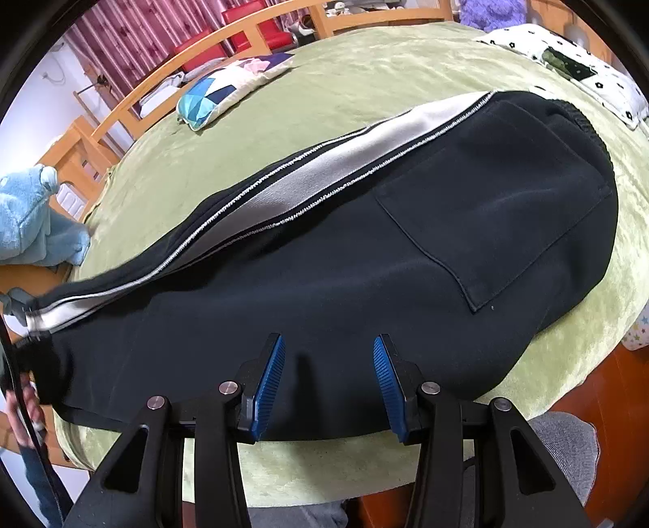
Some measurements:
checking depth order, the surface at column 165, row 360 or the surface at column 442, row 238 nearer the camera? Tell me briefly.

The surface at column 442, row 238.

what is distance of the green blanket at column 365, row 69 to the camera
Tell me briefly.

Approximately 0.418 metres.

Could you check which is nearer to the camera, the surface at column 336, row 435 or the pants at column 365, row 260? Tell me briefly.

Going with the surface at column 336, row 435.

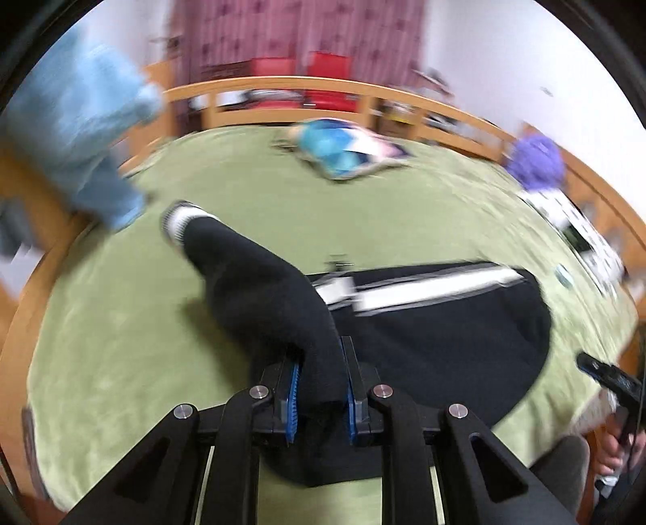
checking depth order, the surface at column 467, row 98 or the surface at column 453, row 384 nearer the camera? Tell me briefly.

The surface at column 453, row 384.

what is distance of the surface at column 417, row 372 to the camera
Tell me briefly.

Approximately 0.270 metres.

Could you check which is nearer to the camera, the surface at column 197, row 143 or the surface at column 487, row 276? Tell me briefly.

Going with the surface at column 487, row 276.

